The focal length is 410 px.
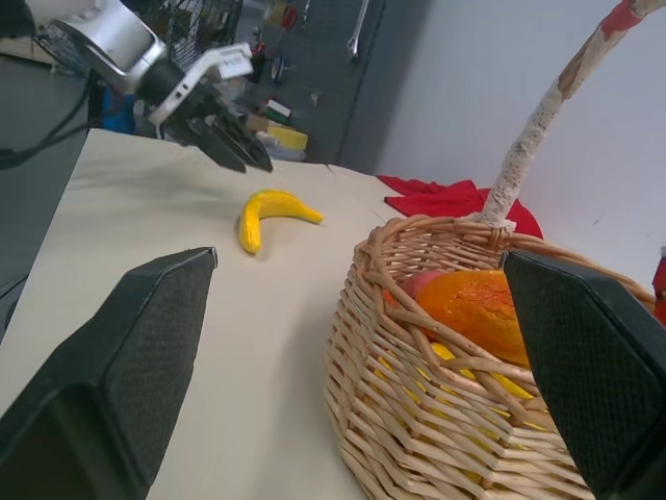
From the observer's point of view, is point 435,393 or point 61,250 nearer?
point 435,393

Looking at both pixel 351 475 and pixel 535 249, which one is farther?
pixel 535 249

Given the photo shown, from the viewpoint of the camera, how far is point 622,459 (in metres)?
0.060

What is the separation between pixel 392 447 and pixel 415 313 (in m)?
0.061

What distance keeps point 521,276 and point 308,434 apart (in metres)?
0.170

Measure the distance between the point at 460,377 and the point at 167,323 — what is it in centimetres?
12.1

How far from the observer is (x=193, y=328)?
0.085 m

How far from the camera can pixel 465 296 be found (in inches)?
9.32

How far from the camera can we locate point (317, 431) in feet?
0.742

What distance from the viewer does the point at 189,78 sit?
0.369 meters

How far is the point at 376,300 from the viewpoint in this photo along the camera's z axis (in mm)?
191

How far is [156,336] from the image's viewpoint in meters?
0.067

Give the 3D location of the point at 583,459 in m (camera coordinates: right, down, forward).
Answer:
(0.043, 0.036, 0.069)

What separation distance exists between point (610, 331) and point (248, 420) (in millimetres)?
198

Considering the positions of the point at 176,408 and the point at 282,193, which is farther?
the point at 282,193

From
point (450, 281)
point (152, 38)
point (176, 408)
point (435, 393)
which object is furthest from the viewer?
point (152, 38)

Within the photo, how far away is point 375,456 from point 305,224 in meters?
0.335

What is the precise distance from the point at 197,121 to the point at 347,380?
0.290 m

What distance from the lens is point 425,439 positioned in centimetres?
17.1

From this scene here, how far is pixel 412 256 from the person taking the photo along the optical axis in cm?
30.3

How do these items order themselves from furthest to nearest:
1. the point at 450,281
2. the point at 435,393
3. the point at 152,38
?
1. the point at 152,38
2. the point at 450,281
3. the point at 435,393

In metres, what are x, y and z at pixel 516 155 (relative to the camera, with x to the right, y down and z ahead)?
(0.134, -0.065, 0.292)

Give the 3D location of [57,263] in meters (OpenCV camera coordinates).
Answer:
(-0.196, 0.011, 0.295)
